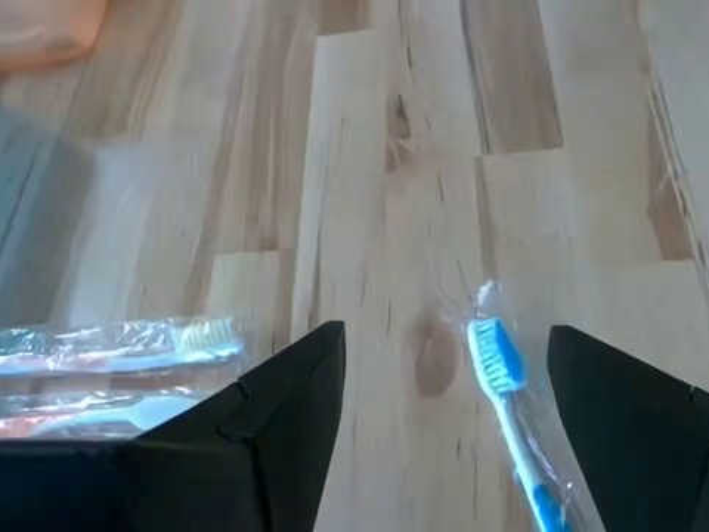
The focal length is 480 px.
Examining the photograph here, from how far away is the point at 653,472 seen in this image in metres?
0.06

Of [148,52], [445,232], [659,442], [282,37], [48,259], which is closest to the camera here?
[659,442]

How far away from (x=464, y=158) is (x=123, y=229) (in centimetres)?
18.5

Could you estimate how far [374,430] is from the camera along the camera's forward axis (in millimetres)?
192

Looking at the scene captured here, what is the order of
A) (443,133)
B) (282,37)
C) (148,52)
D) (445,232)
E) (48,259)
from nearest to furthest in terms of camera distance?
(445,232) < (443,133) < (48,259) < (282,37) < (148,52)

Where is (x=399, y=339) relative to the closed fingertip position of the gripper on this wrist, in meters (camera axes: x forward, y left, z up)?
(0.098, 0.002, -0.011)

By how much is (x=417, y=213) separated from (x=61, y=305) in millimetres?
188

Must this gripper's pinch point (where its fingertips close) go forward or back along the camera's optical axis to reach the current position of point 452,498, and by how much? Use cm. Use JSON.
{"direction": "forward", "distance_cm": 6.6}

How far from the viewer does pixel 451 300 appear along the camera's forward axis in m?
0.21

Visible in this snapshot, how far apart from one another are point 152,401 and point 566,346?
190 mm

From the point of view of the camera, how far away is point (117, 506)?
3.7 cm

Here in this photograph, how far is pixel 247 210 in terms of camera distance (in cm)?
25.5

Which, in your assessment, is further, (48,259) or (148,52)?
(148,52)

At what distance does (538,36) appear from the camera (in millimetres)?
255

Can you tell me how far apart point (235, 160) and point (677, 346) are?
0.762ft

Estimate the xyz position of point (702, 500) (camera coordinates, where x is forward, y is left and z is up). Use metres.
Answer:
(0.055, -0.043, -0.029)

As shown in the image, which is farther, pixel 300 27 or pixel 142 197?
pixel 300 27

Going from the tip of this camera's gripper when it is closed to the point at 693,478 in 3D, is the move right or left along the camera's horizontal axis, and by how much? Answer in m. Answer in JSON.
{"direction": "right", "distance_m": 0.022}

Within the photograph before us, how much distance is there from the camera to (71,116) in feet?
1.06

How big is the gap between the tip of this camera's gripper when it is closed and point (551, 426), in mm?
95

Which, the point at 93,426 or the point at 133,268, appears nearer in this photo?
the point at 93,426

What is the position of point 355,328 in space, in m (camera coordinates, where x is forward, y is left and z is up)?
(0.213, -0.001, -0.028)

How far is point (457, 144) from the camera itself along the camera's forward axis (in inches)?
9.42

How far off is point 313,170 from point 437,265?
0.09 m

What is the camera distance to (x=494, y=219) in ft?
0.71

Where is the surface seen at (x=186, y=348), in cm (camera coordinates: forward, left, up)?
(22.7, 7.6, -3.8)

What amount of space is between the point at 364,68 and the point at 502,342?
7.02 inches
